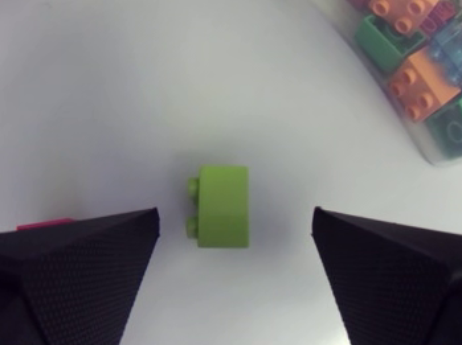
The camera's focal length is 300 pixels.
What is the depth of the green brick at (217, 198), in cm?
11.3
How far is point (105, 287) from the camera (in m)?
0.069
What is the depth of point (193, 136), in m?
0.152
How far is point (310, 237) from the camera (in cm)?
13.8
